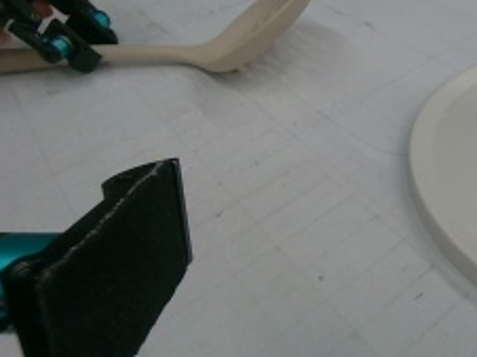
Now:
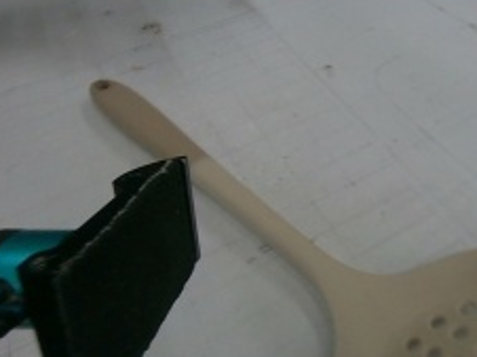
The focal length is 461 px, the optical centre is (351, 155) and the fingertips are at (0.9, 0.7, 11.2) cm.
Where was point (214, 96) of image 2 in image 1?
[128, 107]
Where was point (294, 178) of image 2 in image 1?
[203, 166]
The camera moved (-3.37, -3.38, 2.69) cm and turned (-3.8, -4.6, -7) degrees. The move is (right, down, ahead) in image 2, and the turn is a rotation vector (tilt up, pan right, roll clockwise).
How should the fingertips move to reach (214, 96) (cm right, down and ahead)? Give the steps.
Match in image 1: (128, 107)
Lens distortion: small
With the camera's turn undone = (128, 107) rotated by (3.8, 4.6, 7) degrees = (179, 54)
Parallax in y = 54 - 96 = -42 px
Pixels from centre = 54 - 155 = -101 px
Depth = (focal length * move down - pixels from centre * move ahead) / parallax = (461 * (-3.38) - (-101) * 2.69) / (-42) = (-1558.18 - (-271.69)) / (-42) = -1286.49 / (-42) = 30.6 cm
Right of the camera = (x - centre x) * depth / focal length = (214 - 351) * 30.6 / 461 = -9.1 cm
Down from the camera = (y - centre y) * depth / focal length = (96 - 155) * 30.6 / 461 = -3.9 cm
Offset = (right, down, depth) - fingertips = (-9.1, -3.9, 30.6) - (0.9, 0.7, 11.2) = (-10.0, -4.6, 19.4) cm
Would closing now pinch that exact spot? no
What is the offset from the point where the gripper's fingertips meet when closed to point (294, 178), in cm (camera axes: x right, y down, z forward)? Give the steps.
Match in image 1: (203, 166)
Lens distortion: small
With the camera's turn undone = (203, 166) rotated by (3.8, 4.6, 7) degrees = (244, 120)
Parallax in y = 120 - 178 = -58 px
Pixels from centre = 120 - 155 = -35 px
Depth = (focal length * move down - pixels from centre * move ahead) / parallax = (461 * (-3.38) - (-35) * 2.69) / (-58) = (-1558.18 - (-94.15)) / (-58) = -1464.03 / (-58) = 25.2 cm
Right of the camera = (x - centre x) * depth / focal length = (294 - 351) * 25.2 / 461 = -3.1 cm
Down from the camera = (y - centre y) * depth / focal length = (178 - 155) * 25.2 / 461 = 1.3 cm
Offset = (right, down, depth) - fingertips = (-3.1, 1.3, 25.2) - (0.9, 0.7, 11.2) = (-4.0, 0.6, 14.0) cm
Would closing now pinch that exact spot? no
